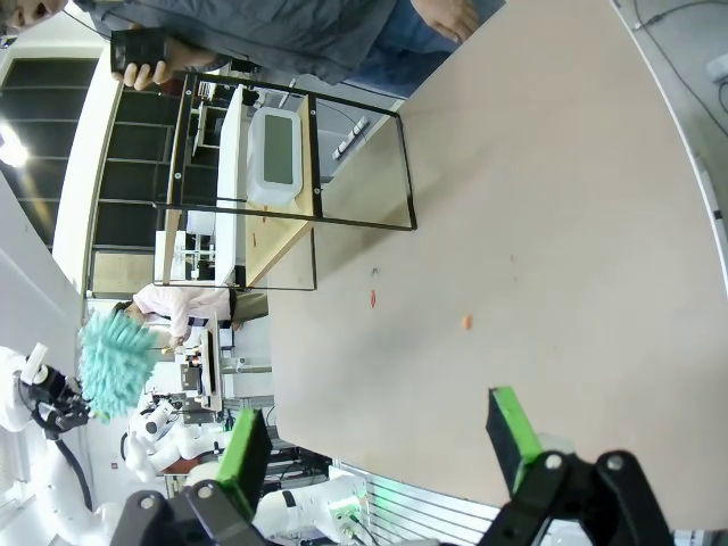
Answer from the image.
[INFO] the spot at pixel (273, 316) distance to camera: 123.5 cm.
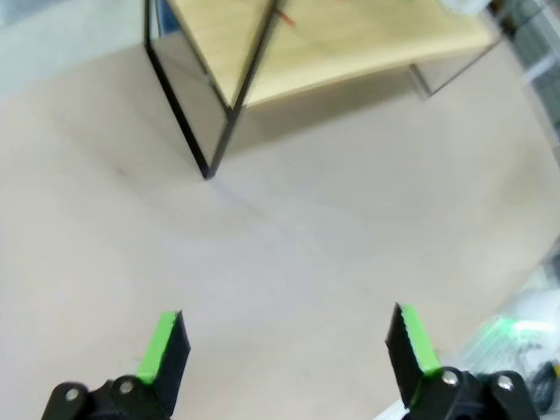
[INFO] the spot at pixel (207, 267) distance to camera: 40.5 cm.
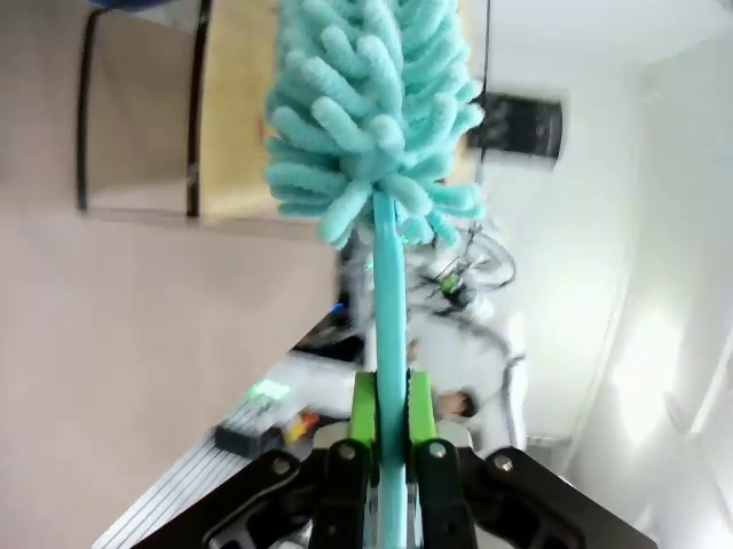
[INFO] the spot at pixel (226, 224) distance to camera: 60.3 cm.
